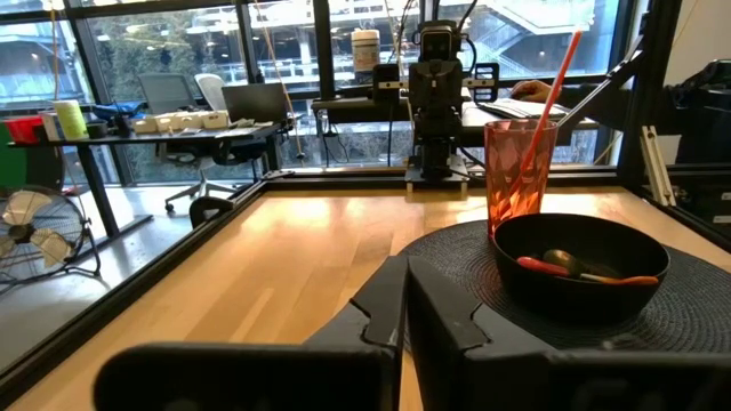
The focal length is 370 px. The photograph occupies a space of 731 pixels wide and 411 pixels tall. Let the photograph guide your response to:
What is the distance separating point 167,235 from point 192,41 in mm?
1854

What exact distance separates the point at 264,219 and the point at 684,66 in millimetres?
3005

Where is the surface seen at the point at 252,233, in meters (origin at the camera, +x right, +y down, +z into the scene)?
(-0.191, 0.040, 0.610)

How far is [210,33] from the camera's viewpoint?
335.1 cm

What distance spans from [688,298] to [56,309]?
2.53 metres

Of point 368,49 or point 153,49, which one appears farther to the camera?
point 153,49

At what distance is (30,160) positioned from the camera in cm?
277.4

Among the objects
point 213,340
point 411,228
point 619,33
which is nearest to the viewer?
point 213,340

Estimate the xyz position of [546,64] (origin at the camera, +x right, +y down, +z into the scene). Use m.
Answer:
(1.508, -1.230, 3.121)

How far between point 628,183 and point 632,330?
440 mm

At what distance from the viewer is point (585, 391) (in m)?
0.04

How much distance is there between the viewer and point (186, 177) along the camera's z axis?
366.7cm

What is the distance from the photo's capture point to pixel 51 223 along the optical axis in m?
2.24

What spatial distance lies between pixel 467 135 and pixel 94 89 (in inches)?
157.20

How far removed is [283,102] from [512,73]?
203.0cm

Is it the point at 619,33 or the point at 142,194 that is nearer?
the point at 619,33

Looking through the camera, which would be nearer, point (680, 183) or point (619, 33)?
point (680, 183)

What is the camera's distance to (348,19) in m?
2.94

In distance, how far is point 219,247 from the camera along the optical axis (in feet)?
1.87

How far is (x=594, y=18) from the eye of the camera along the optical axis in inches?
118.49

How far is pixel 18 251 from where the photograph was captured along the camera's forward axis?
2146 millimetres

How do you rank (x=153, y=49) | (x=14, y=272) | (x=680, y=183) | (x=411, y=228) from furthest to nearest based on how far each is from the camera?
(x=153, y=49), (x=14, y=272), (x=680, y=183), (x=411, y=228)

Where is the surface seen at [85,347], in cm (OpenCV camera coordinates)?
(-28.4, 13.9, 36.6)
